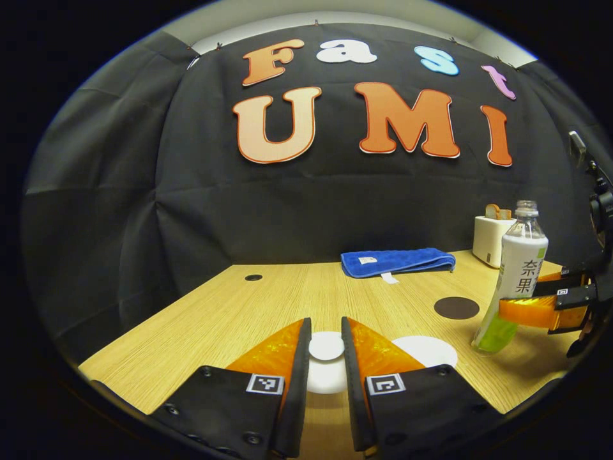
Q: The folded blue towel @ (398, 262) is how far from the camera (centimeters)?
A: 56.0 cm
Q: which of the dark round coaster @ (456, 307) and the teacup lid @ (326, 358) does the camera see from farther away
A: the dark round coaster
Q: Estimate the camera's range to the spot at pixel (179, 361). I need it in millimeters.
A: 195 mm
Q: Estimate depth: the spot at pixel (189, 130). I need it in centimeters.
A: 57.6 cm
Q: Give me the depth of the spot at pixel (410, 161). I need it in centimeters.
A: 56.3 cm
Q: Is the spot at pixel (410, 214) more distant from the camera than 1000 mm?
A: no
